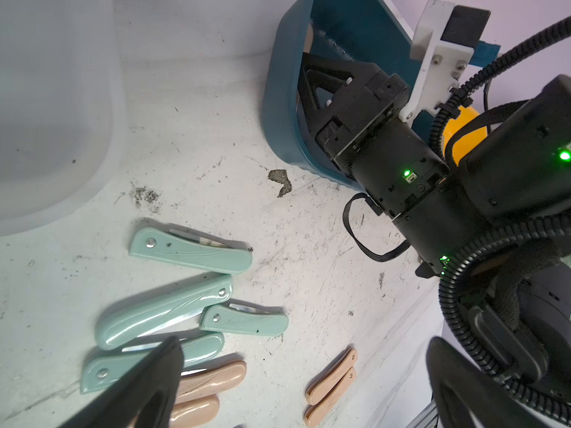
Along the approach direction, how far is the white box located at <24, 93> past the fingertips?
A. 16.3 inches B. 1.6 inches C. 3.4 inches D. 7.5 inches
-> C. 3.4 inches
What is the two-direction offset between the gripper axis and the white box located at <24, 93>?
A. left 6.2 inches, down 3.3 inches B. right 6.2 inches, up 3.3 inches C. left 6.2 inches, up 3.3 inches D. right 6.2 inches, down 3.3 inches
-> C. left 6.2 inches, up 3.3 inches
